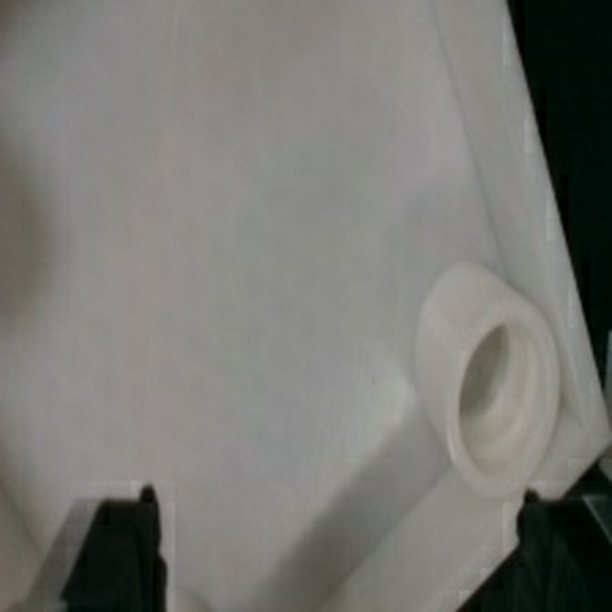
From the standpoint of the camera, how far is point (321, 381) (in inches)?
5.43

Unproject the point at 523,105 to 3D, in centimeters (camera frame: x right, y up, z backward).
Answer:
(5.3, 2.8, -10.9)

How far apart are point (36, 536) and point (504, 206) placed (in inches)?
6.01

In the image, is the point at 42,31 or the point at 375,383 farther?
the point at 375,383

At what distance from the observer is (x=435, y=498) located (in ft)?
0.469

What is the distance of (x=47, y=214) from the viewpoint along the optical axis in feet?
0.395

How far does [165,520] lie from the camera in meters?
0.139

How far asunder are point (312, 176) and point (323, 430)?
4.6cm

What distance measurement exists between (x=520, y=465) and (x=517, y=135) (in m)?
0.052

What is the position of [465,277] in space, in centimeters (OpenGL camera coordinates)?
(4.6, 0.4, -12.8)

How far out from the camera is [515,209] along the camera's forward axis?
0.122 metres

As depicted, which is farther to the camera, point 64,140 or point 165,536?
point 165,536

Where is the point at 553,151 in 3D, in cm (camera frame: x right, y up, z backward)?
(7.8, 2.7, -13.9)

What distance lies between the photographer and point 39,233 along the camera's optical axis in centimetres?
12.1

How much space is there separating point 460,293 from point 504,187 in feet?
0.070

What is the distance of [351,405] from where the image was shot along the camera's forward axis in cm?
14.0

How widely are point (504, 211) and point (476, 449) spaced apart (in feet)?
0.131

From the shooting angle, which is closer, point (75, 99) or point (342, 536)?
point (75, 99)

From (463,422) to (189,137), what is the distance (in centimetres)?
9.6

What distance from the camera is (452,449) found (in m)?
0.119

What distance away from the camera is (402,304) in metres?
0.137
